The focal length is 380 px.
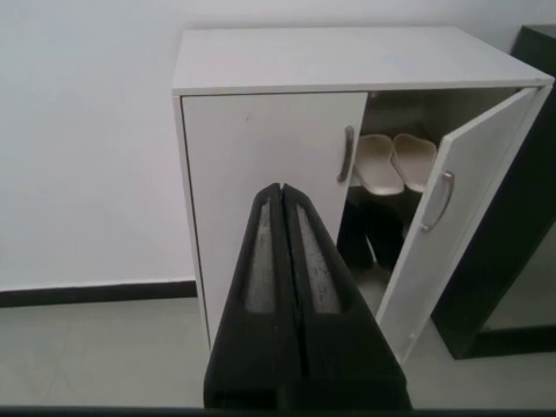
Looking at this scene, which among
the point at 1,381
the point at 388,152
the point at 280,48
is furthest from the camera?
the point at 1,381

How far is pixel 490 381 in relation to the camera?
0.897 metres

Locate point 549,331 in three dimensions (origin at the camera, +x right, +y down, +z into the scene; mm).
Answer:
(613, 280, 892)

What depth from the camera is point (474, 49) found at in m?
0.553

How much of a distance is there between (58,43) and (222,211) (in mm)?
382

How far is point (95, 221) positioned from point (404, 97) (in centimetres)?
67.8

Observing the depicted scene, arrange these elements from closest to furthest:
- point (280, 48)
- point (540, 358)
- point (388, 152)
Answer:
point (280, 48) → point (388, 152) → point (540, 358)

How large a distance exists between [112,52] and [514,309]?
0.879 meters

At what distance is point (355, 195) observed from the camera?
824 mm

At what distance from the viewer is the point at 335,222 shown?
0.560 m

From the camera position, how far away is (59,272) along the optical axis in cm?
87.3

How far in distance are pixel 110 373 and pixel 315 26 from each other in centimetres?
82.5

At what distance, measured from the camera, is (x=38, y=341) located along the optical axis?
862 millimetres

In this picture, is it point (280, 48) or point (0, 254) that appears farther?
point (0, 254)

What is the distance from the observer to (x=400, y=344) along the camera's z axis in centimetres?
75.0

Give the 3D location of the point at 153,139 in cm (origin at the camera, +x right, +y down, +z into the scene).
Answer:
(-23.3, -12.9, 69.5)

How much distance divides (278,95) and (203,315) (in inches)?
16.03

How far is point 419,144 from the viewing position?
0.640 metres

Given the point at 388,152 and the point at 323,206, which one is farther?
the point at 388,152

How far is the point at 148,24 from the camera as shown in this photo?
576 millimetres

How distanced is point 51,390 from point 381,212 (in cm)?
81.1

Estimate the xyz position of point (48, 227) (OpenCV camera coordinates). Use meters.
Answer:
(-0.499, 0.042, 0.784)

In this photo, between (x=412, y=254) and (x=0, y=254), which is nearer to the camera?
(x=412, y=254)
